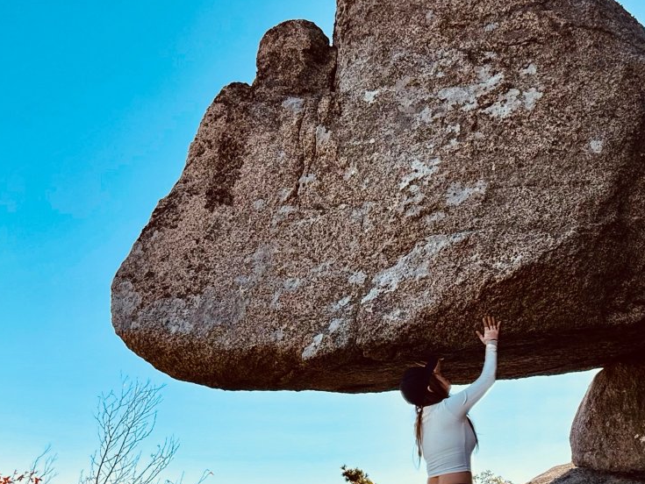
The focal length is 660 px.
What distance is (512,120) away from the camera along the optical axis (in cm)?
562

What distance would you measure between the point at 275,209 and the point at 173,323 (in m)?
1.48

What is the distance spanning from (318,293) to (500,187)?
5.92 ft

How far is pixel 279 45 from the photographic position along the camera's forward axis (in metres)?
7.59

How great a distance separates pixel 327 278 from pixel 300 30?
312cm

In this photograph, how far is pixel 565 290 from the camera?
5.02m

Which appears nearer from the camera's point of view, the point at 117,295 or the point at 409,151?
the point at 409,151

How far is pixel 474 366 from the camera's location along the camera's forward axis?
590 cm

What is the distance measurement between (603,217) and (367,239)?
1.94 meters

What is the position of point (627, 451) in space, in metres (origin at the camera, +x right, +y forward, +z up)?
(3.10, 6.32, -2.13)

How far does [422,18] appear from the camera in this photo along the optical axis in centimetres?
651

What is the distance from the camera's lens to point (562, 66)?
567 centimetres

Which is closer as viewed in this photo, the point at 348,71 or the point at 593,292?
the point at 593,292

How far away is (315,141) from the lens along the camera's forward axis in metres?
6.59

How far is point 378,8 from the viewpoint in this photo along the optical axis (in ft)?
22.6

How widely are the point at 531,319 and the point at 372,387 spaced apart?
206 centimetres

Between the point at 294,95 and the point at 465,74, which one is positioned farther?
the point at 294,95

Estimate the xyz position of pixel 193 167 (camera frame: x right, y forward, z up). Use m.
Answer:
(-1.35, 7.35, 0.78)

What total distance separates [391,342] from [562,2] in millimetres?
3426

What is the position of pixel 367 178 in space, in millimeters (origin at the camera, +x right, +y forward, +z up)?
(411, 6018, 561)

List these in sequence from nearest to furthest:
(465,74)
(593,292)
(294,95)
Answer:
(593,292)
(465,74)
(294,95)

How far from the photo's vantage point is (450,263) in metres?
5.23

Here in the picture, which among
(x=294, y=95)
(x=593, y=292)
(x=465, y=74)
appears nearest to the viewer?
(x=593, y=292)
